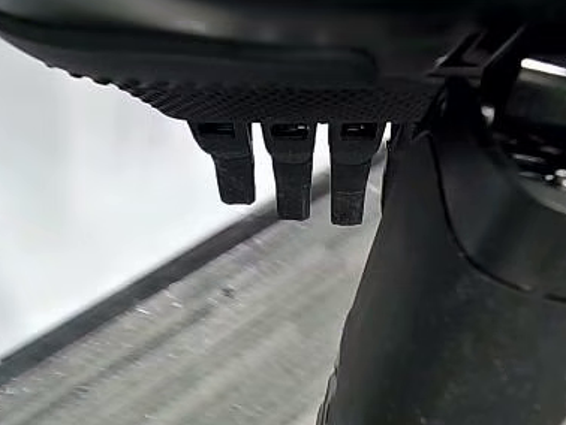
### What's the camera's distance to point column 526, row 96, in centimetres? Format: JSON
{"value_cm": 5.6}

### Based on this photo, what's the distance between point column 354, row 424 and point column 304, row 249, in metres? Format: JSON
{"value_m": 0.512}

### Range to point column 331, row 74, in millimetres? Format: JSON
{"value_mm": 61}

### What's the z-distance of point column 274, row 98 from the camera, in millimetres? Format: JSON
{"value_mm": 80}

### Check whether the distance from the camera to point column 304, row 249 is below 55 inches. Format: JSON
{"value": true}

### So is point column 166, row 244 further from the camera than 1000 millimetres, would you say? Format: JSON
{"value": false}

